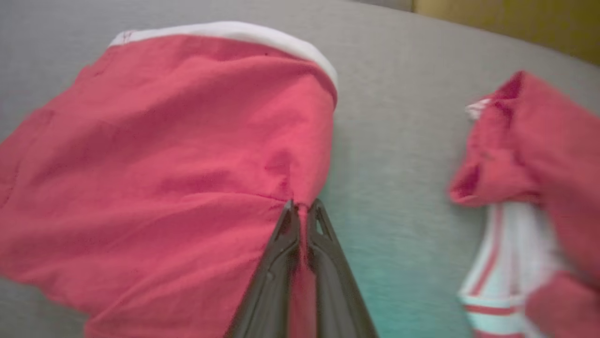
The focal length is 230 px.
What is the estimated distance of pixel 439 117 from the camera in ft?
0.632

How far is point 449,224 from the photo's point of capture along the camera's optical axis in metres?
0.146

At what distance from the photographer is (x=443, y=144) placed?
177 millimetres

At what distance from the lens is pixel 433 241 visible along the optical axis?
14.0 centimetres

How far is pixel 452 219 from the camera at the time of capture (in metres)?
0.148

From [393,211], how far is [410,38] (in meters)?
0.219

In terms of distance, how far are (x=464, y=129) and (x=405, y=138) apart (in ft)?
0.182

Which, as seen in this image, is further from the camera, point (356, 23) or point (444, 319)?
point (356, 23)

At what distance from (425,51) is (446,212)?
0.190m

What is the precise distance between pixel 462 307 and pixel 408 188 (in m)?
0.075

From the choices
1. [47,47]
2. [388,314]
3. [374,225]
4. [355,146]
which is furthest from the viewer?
[47,47]

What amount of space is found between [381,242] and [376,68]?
17.0cm

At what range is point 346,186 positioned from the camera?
6.03 inches

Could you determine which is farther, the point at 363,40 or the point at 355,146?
the point at 363,40

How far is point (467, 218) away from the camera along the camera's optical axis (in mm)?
149

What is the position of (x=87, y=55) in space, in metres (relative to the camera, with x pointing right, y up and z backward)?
(-0.197, 0.123, -0.204)

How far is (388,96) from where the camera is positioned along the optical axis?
19.9cm

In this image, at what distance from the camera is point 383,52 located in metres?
0.237

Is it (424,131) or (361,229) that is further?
(424,131)

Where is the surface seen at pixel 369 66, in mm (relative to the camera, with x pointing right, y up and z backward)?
(66, 117, -221)

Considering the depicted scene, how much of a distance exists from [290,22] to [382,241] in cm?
25.2

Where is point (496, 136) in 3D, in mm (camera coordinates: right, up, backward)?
(130, 34, -150)

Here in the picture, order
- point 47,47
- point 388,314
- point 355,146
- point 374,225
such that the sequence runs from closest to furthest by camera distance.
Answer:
point 388,314 < point 374,225 < point 355,146 < point 47,47
